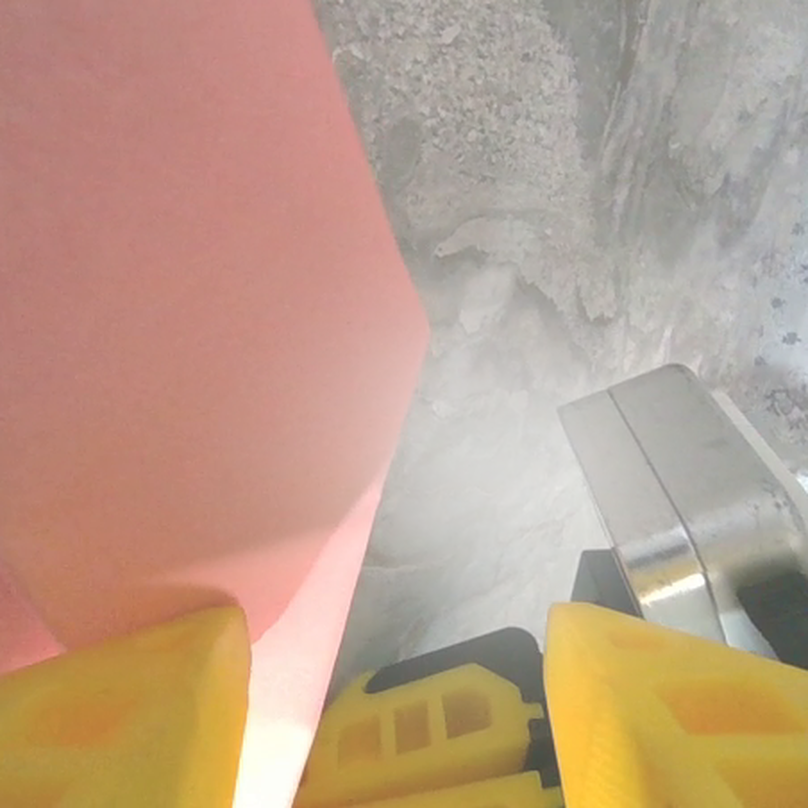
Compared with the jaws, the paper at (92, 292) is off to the left.
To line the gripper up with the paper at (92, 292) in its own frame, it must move 5.1cm up.
